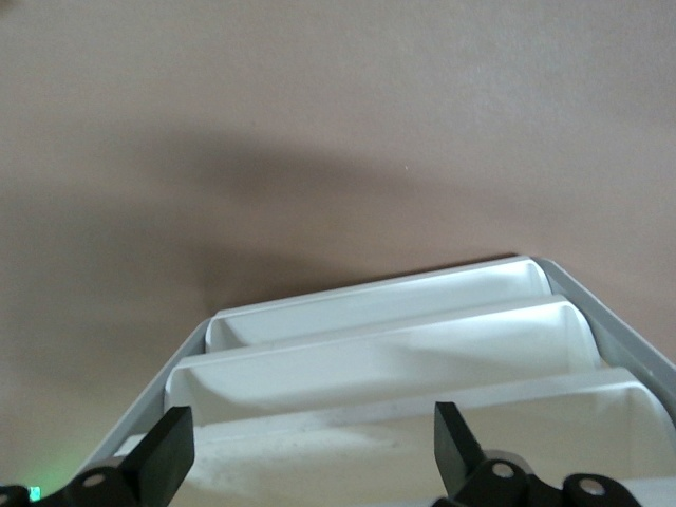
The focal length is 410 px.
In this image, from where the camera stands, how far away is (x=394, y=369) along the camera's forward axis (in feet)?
0.819

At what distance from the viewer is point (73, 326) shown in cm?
36.6

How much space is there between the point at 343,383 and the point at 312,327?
73 mm

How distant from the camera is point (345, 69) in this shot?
274 mm

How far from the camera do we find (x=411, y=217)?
30.7 centimetres

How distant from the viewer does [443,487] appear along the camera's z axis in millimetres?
191

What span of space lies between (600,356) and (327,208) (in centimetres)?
19.6

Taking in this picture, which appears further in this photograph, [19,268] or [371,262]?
[19,268]

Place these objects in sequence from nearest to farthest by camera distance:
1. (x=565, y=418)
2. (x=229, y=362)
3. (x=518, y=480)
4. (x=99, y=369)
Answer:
(x=518, y=480), (x=565, y=418), (x=229, y=362), (x=99, y=369)

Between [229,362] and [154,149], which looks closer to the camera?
[229,362]

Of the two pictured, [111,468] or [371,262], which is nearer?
[111,468]

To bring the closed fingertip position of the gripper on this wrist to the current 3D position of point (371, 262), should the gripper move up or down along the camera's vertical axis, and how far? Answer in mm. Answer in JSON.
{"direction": "up", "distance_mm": 59}

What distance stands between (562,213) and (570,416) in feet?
0.571

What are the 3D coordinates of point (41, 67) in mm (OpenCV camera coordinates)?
(-212, -135, 287)

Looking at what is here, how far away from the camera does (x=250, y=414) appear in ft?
0.886

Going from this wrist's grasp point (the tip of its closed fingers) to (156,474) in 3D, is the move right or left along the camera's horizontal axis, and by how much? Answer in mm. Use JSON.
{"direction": "left", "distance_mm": 45}

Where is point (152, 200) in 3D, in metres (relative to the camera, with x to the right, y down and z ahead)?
(-0.147, -0.045, 0.317)

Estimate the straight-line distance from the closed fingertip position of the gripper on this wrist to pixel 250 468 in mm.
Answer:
62

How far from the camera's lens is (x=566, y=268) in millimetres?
312

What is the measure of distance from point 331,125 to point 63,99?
0.195m

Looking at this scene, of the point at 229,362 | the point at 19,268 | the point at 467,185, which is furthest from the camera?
the point at 19,268

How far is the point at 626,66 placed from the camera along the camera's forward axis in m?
0.261

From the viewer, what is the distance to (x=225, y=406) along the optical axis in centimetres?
27.1

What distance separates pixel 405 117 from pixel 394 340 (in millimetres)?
151

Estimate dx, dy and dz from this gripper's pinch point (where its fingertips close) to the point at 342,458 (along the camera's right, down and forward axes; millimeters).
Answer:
(11, 32, 26)

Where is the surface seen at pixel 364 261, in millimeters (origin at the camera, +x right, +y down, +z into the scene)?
(19, 3, 323)

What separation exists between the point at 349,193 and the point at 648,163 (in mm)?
208
